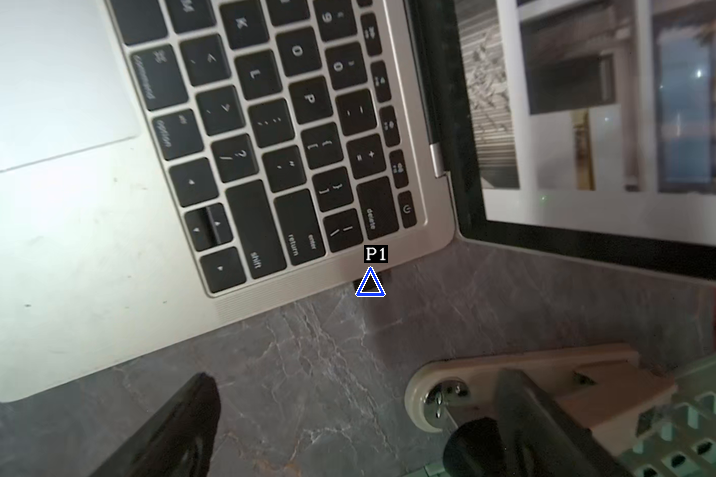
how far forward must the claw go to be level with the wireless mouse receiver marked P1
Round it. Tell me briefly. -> Around 8cm forward.
